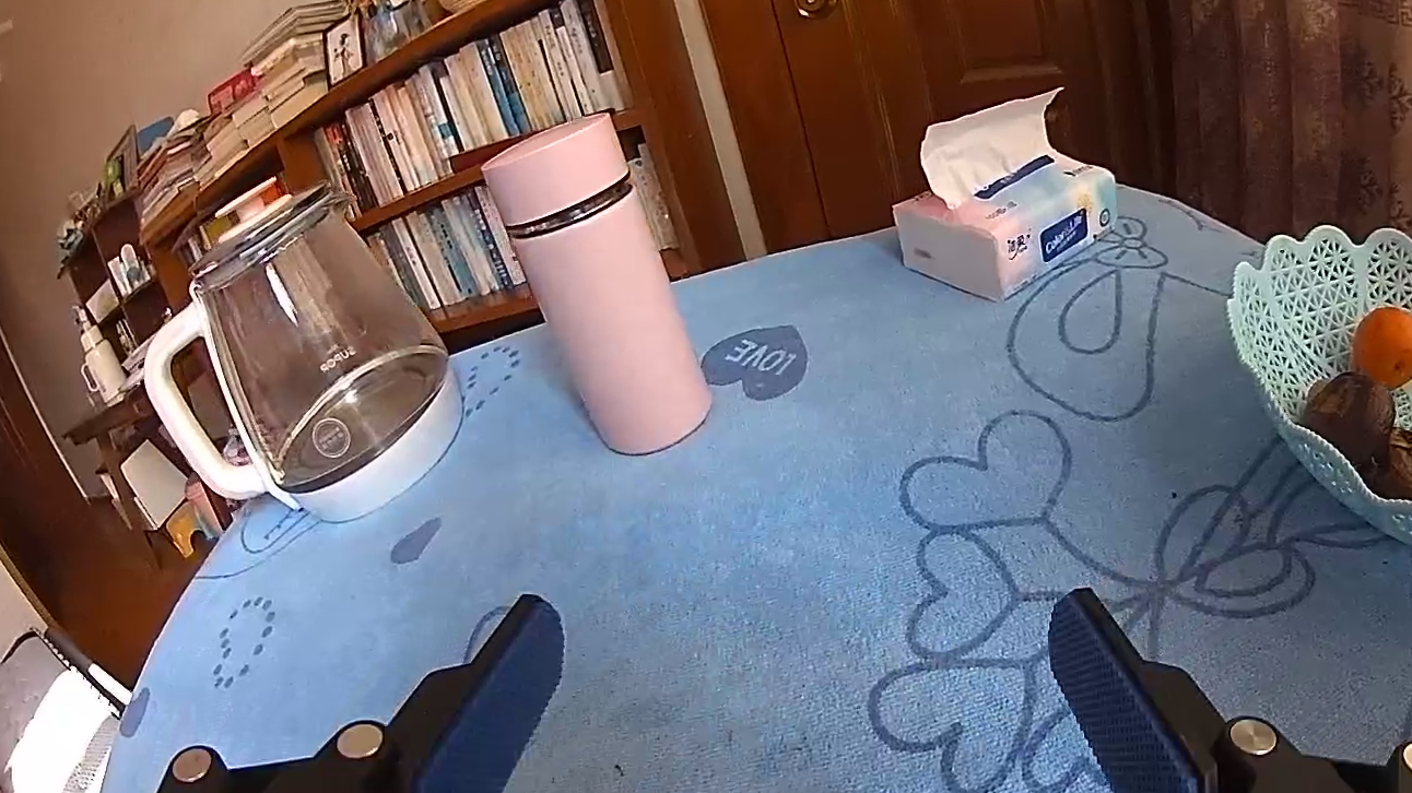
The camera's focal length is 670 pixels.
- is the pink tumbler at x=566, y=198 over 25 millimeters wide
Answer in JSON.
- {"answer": true}
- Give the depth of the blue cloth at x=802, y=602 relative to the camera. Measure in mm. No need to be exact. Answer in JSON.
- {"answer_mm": 238}
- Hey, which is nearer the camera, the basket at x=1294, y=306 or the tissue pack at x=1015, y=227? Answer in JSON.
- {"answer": "basket"}
